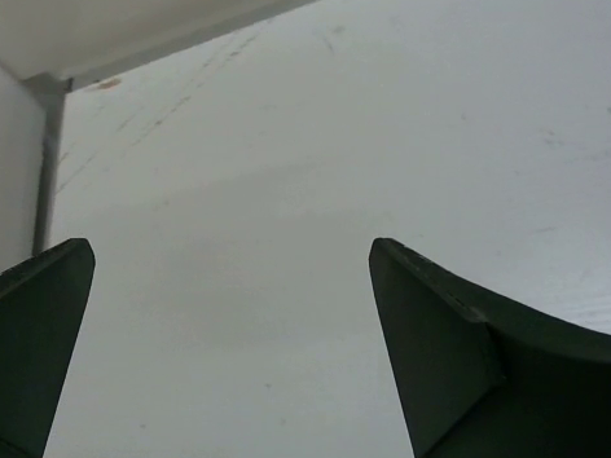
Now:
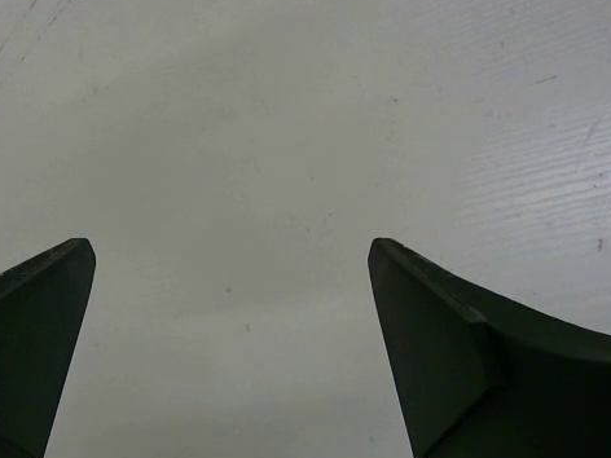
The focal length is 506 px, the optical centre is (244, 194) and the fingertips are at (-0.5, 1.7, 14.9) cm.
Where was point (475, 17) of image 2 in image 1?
[488, 175]
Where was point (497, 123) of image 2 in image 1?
[506, 261]
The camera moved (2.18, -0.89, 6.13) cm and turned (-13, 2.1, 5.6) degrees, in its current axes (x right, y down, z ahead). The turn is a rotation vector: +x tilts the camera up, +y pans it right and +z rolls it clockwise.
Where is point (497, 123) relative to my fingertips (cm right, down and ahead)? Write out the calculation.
Match in image 1: (506, 261)
Lens distortion: small
Without the rotation = (506, 261) rotated by (13, -2.1, -5.6) degrees = (483, 121)
Disparity in x = 483 - 497 = -14 px
Pixels from centre = 483 - 244 = 239 px
Depth = (focal length * move right - pixels from centre * move ahead) / disparity = (506 * 2.18 - 239 * 6.13) / (-14) = (1103.08 - 1465.07) / (-14) = -361.99 / (-14) = 25.9 cm
Right of the camera = (x - centre x) * depth / focal length = (497 - 244) * 25.9 / 506 = 12.9 cm
Down from the camera = (y - centre y) * depth / focal length = (123 - 194) * 25.9 / 506 = -3.6 cm
Offset = (right, down, depth) - fingertips = (12.9, -3.6, 25.9) - (-0.5, 1.7, 14.9) = (13.4, -5.3, 11.0) cm
Between the fingers? no
